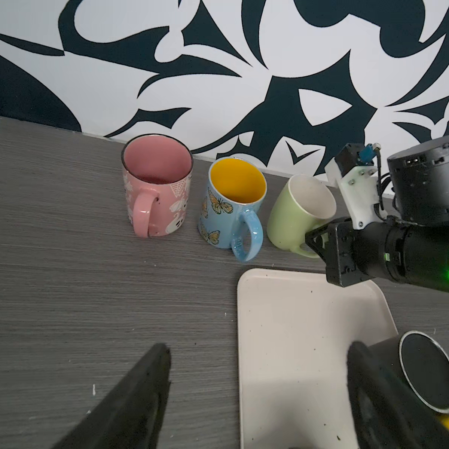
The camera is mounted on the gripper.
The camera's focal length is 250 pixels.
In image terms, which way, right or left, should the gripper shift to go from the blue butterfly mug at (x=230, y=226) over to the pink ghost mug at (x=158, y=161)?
Left
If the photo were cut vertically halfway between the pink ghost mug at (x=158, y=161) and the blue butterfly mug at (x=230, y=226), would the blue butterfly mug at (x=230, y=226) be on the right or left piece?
Right
